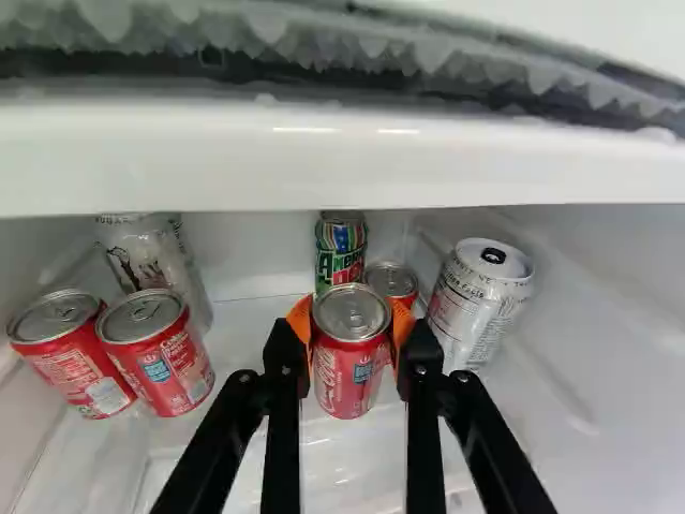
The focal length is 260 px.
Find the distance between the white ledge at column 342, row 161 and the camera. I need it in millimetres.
Approximately 46 millimetres.
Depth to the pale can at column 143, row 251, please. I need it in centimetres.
21.6 centimetres or so.
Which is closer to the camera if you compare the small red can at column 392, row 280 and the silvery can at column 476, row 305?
Looks like the silvery can.
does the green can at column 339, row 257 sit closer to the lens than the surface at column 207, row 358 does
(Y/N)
N
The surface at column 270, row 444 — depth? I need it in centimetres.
9.2 centimetres from the camera.
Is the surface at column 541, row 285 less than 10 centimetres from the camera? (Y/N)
N
